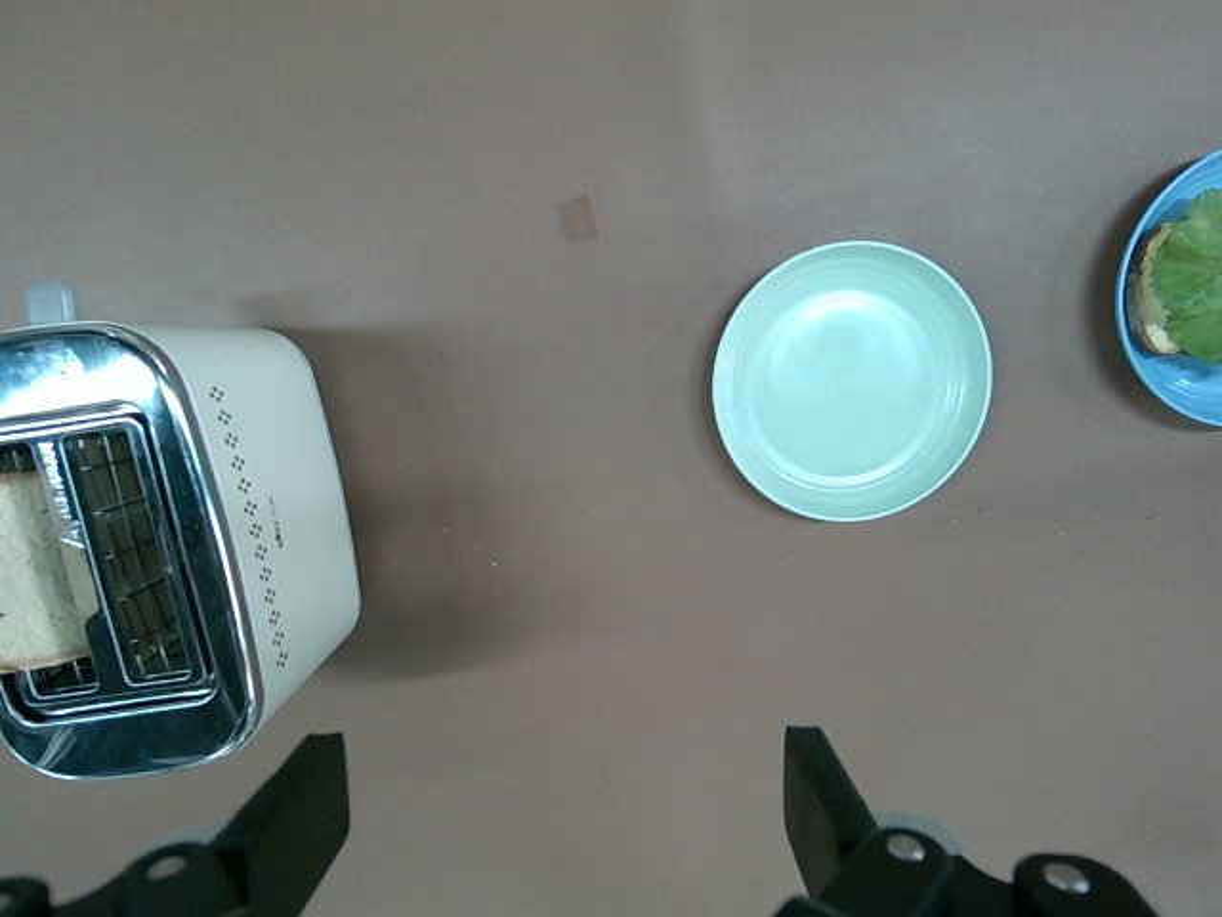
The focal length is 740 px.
1. What horizontal direction, left or right, takes the toaster to the green plate at column 854, row 363 in this picture?
Options: left | right
right
2. To reach the blue plate at column 1180, row 381, does the toaster need to go left or right, judging by the image?
Options: left | right
right
3. Moving the toaster toward the green plate at column 854, row 363: up or down, as seen in the picture?
Options: up | down
up
4. Quick check: is the green plate at column 854, row 363 less than 120 mm wide?
Options: Yes | No
No
5. Assuming the toaster stays put, should the blue plate at column 1180, row 381 be carried down or up in the picture to reach it?
Options: down | up
down
